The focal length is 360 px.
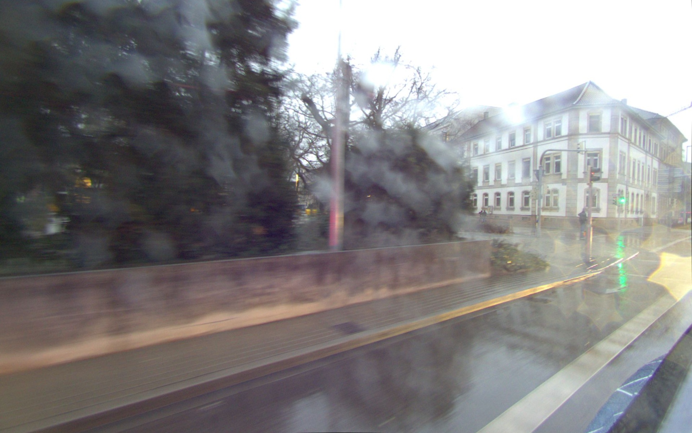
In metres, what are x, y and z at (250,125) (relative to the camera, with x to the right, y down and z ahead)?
(-1.65, -1.52, 6.50)

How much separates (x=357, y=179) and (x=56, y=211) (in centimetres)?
560

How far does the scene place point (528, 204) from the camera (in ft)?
144

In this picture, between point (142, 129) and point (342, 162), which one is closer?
point (142, 129)

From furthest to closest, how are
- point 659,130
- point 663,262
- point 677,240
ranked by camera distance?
point 659,130 > point 677,240 > point 663,262

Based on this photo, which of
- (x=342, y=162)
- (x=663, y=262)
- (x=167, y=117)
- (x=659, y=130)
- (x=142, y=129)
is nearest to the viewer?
(x=167, y=117)

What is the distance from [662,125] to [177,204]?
67.2 meters

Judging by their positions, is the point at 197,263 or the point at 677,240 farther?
the point at 677,240

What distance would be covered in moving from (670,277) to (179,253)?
37.3 ft

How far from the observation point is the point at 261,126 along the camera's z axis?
684 centimetres

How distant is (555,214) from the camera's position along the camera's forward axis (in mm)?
39186

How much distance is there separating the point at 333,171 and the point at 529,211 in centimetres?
4115

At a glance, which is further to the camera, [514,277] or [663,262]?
[663,262]

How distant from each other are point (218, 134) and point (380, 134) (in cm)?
406

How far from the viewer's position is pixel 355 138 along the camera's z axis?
28.3 ft

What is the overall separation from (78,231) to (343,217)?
4.94 m

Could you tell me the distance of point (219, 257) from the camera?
5794mm

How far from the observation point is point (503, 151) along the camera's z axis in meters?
47.6

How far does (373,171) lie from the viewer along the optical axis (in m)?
8.10

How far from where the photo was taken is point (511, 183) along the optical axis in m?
46.1

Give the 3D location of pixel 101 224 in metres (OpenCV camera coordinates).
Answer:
(-3.52, 0.17, 5.24)

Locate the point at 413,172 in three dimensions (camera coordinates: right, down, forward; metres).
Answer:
(1.61, -0.86, 7.98)

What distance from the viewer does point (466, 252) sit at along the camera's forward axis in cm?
736
